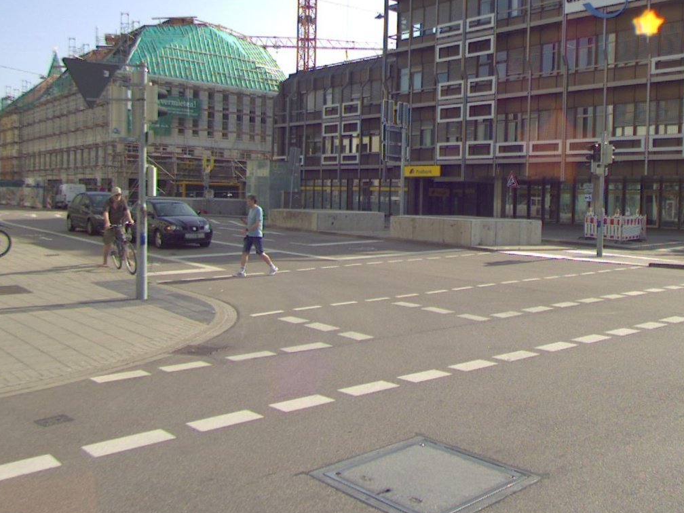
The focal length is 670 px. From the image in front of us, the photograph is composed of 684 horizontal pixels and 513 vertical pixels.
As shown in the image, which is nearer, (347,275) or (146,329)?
(146,329)

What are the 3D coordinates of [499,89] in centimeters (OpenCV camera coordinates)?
(1036, -1047, 4306)

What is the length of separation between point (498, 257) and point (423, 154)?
31620mm

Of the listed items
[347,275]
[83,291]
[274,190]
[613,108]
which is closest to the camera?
[83,291]

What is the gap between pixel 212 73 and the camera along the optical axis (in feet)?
236

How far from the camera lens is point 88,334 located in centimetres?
823

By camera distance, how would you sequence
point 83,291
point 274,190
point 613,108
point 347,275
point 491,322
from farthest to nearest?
point 274,190 → point 613,108 → point 347,275 → point 83,291 → point 491,322

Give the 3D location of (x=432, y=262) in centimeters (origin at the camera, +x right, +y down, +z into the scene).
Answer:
(225, 13, 1663)

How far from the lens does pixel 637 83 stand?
36216 mm

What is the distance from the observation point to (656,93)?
3543 centimetres

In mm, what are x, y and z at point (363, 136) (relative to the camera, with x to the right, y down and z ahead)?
(2054, -10759, 62431)

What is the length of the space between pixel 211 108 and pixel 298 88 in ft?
40.1

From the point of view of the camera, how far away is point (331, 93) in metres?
59.8

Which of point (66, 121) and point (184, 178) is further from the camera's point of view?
point (66, 121)

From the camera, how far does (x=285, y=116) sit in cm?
6538

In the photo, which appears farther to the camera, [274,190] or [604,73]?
[274,190]

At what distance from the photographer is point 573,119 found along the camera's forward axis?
3933 centimetres

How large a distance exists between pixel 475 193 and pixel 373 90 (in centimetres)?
1200

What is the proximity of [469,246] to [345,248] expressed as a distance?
3.84 m

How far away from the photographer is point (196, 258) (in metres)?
17.8

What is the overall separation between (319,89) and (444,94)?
1861cm

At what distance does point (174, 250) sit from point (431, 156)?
31159 mm

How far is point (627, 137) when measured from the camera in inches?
1449
